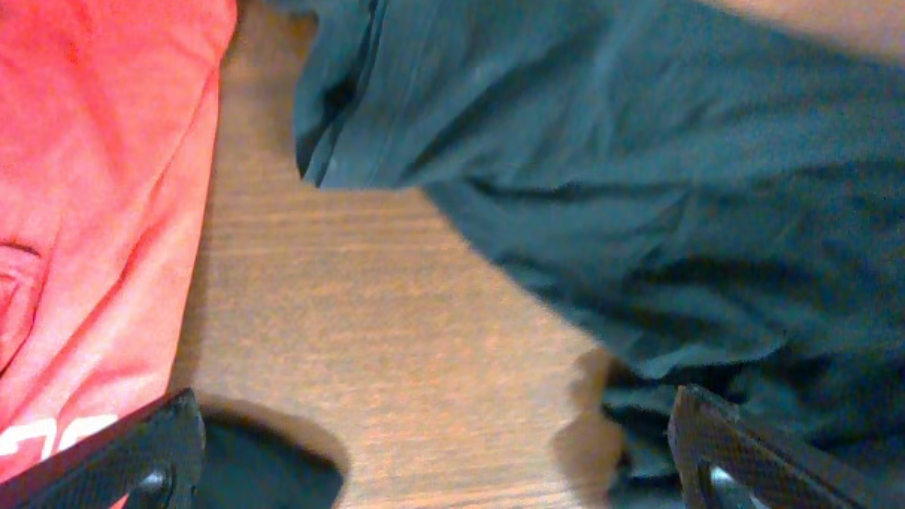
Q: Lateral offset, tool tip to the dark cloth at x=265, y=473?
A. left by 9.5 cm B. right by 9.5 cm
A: A
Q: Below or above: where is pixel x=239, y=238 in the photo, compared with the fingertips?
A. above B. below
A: A
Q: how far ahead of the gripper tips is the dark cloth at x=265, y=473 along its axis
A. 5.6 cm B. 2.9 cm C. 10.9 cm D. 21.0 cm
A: C
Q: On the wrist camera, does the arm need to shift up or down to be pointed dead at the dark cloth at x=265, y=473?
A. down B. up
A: A
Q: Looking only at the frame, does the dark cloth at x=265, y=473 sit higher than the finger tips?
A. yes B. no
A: B
